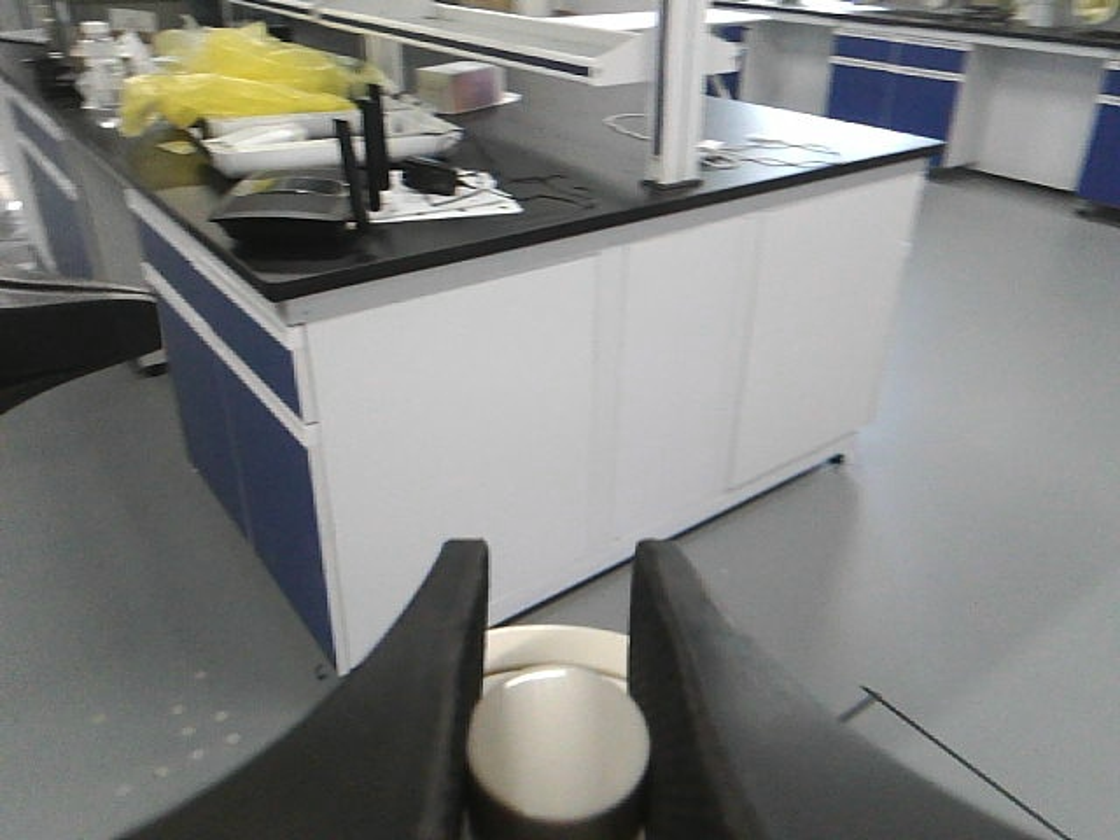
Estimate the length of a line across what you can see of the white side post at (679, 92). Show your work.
Physical size ~ 8.2 cm
Endpoints: (652, 91), (701, 94)
Apparent size = sqrt((701 - 652)**2 + (94 - 91)**2) = 49 px
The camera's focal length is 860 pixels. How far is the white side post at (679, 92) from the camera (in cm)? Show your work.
Depth = focal length * physical size / apparent size = 860 * 8.2 / 49 = 143.9 cm
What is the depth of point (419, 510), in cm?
135.2
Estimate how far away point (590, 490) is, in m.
1.586
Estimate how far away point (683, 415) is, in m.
1.666
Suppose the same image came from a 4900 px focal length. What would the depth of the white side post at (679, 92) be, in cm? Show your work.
Depth = focal length * physical size / apparent size = 4900 * 8.2 / 49 = 820.0 cm
